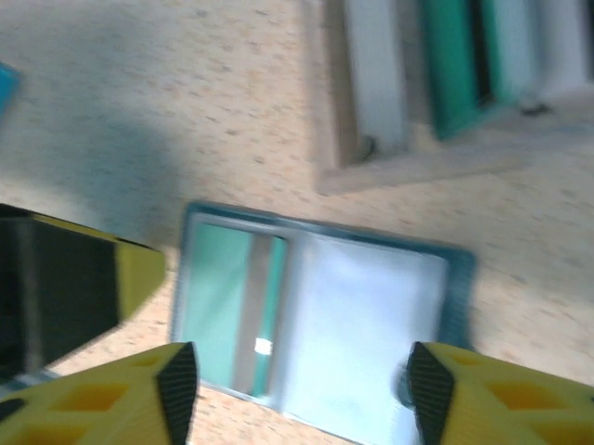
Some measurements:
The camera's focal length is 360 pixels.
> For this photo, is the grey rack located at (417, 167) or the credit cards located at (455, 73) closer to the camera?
The credit cards.
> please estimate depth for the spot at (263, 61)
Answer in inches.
7.8 in.
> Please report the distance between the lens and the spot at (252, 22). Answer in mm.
200 mm.
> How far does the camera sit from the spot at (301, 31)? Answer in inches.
7.5 in.
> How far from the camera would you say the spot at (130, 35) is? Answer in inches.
9.1 in.
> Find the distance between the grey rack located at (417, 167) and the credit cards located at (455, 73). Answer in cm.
5.0 cm.
